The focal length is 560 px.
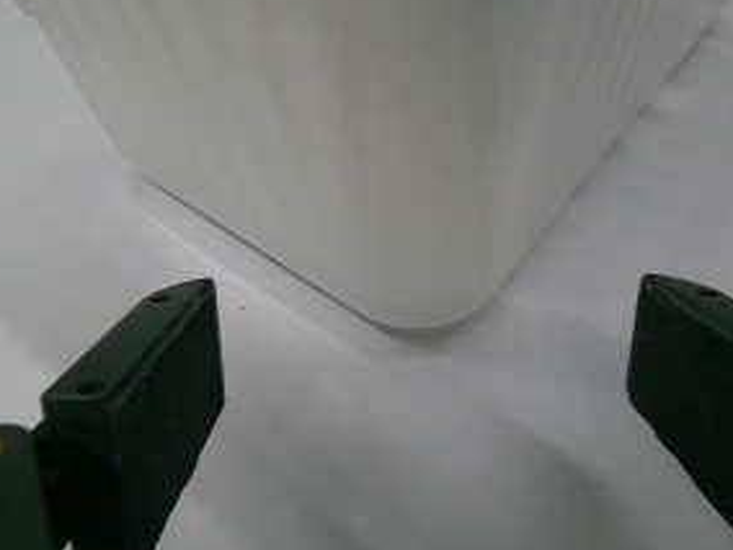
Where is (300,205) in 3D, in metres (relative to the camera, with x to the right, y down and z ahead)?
(-0.013, -0.014, 0.114)

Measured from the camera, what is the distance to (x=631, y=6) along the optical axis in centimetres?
11.0

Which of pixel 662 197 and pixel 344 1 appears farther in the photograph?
pixel 662 197

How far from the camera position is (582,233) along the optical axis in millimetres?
159

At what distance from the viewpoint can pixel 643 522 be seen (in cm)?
11.0

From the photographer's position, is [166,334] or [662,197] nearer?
[166,334]

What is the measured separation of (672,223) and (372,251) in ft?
0.331

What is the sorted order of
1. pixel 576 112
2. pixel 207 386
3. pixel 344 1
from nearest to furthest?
1. pixel 344 1
2. pixel 207 386
3. pixel 576 112

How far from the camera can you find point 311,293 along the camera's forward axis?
15.1cm

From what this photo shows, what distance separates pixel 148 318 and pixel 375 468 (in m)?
0.063

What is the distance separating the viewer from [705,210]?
162 mm

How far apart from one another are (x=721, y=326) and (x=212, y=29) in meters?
0.086

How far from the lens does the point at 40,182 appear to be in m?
0.186

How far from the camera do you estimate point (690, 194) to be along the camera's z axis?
167mm

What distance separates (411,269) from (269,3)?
55 millimetres

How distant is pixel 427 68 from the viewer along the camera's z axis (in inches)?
2.85

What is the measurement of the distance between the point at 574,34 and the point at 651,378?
0.057 metres

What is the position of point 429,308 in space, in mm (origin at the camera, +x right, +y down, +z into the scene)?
(14, 7, 123)

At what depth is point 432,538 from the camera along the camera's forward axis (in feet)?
0.363

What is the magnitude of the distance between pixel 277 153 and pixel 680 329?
73mm

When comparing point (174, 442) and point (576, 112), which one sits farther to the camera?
point (576, 112)

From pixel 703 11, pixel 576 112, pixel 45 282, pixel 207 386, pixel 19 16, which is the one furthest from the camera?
pixel 19 16

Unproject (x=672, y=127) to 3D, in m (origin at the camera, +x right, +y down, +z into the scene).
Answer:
(0.104, -0.050, 0.187)
